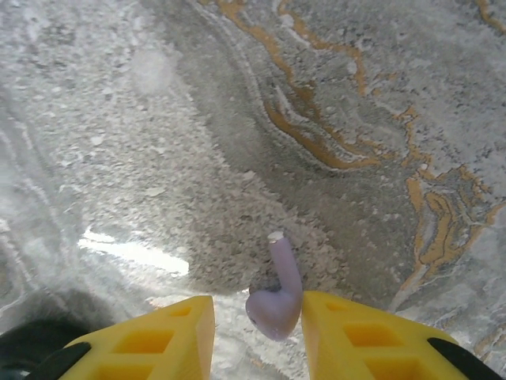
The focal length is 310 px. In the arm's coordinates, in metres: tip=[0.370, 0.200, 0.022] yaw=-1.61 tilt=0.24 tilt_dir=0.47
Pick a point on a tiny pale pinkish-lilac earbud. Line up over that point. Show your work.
Tiny pale pinkish-lilac earbud: pixel (273, 312)
Going straight down, the gripper lands at: (258, 304)
Gap right in the image: about 0.005 m
Gap up in the image: about -0.001 m
Image right, in the arm's axes = (cos(yaw), sin(yaw)) = (cos(-1.61), sin(-1.61)) = (-0.039, -0.999)
Image up, in the arm's axes = (-sin(yaw), cos(yaw)) = (0.999, -0.039)
Move = gap right * image right + gap up * image up = 0.005 * (-0.039, -0.999) + (-0.001) * (0.999, -0.039) = (-0.001, -0.005) m
Goal = tip + move = (0.370, 0.200) + (-0.001, -0.005) = (0.369, 0.195) m
Length of the move = sqrt((-0.001)^2 + (-0.005)^2) = 0.005 m
Lined up before the move (within 0.02 m)? 0.005 < 0.02, so yes
